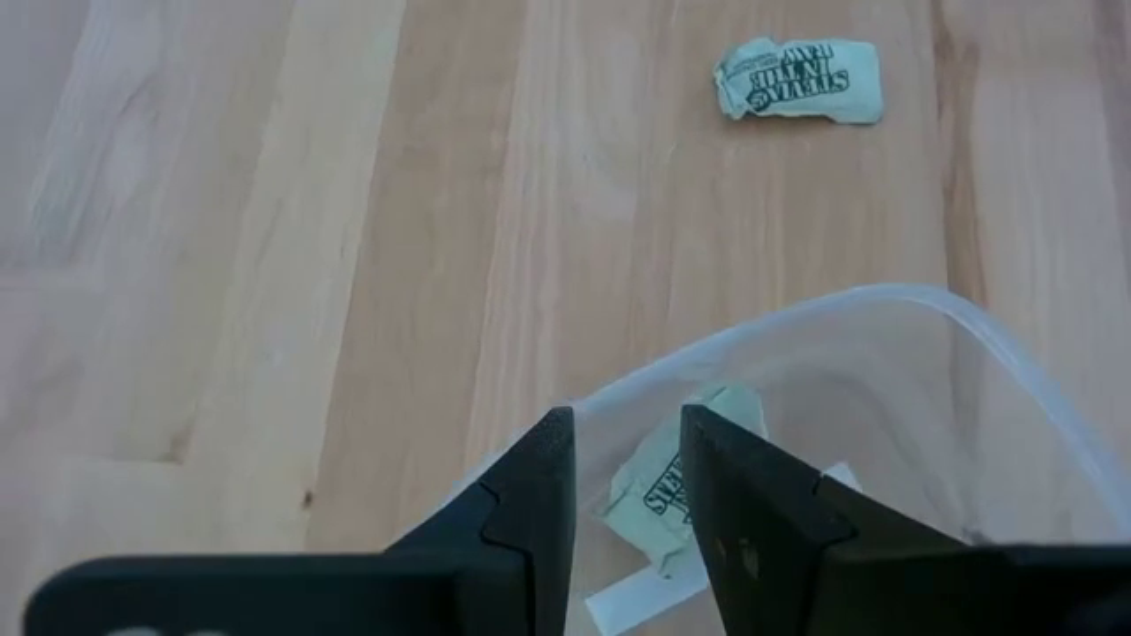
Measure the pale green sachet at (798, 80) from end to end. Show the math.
Actual size ≈ 5.3 cm
Endpoints: (714, 78), (880, 82)
Size in the image = √((880 − 714)² + (82 − 78)²) = 166 px
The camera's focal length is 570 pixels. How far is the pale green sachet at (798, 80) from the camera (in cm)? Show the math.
Distance = focal length × actual size ÷ size in the image = 570 × 5.3 ÷ 166 = 18.2 cm
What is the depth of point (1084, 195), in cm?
17.1
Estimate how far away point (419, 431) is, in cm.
17.9
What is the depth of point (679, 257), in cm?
18.2
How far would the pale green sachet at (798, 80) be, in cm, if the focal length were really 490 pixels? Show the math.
Distance = focal length × actual size ÷ size in the image = 490 × 5.3 ÷ 166 = 15.6 cm
